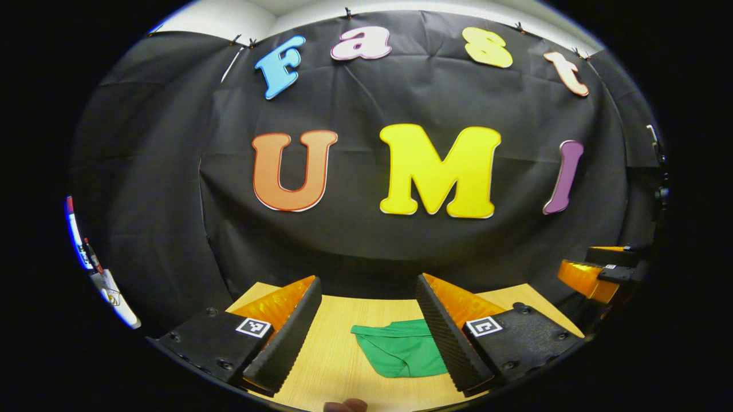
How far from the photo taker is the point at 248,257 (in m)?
0.527

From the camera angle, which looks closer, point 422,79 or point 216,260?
point 422,79

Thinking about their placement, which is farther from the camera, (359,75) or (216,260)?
(216,260)

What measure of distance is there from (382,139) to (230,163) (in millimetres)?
469

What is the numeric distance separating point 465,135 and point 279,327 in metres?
0.520

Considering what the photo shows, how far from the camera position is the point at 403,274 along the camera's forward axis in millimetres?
500

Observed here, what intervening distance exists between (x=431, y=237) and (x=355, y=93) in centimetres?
49.2

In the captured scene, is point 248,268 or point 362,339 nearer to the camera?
point 362,339

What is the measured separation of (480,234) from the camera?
451mm

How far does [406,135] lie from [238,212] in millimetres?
561

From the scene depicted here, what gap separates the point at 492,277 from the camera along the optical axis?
1.616 ft

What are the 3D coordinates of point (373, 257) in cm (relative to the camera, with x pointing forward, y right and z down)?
(49.2, 2.3, 15.2)

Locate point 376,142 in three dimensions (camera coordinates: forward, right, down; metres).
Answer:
(0.431, 0.028, -0.188)

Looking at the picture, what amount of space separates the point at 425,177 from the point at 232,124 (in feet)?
2.059

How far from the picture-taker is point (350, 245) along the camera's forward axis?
48.9cm

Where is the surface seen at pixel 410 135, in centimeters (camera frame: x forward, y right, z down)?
(41.1, 11.3, -20.7)

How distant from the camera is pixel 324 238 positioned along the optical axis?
0.490 meters

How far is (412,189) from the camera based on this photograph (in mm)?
444

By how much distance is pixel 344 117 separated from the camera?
425 millimetres

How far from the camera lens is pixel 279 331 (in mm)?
63

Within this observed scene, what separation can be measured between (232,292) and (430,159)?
3.052ft
